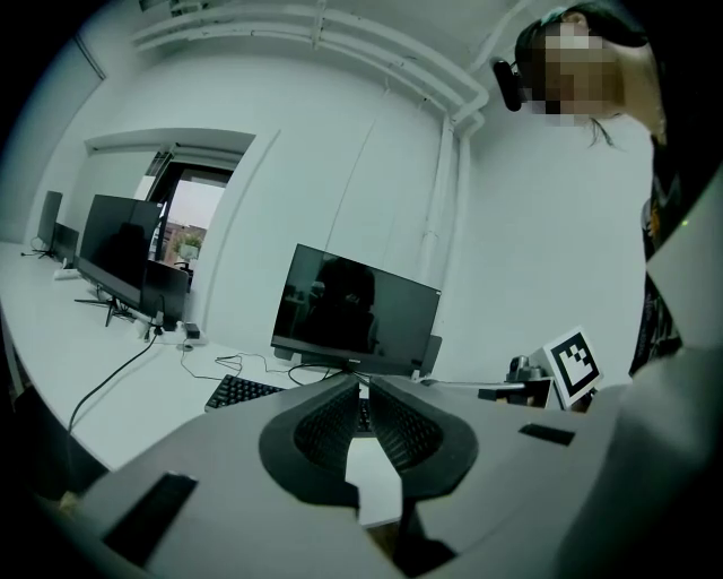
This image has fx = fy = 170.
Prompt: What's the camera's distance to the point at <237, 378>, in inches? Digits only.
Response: 15.2

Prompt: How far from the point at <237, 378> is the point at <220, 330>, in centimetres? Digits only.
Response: 39.5

